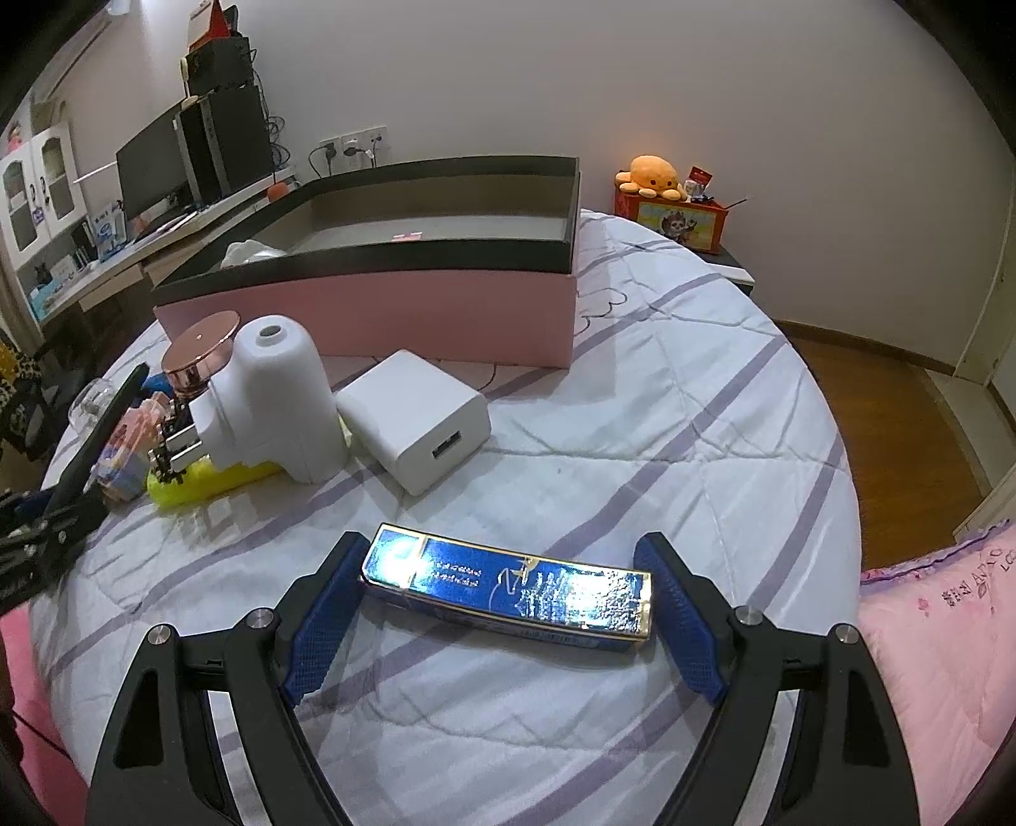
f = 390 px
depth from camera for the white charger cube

0.125 m

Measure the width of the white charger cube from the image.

0.039 m

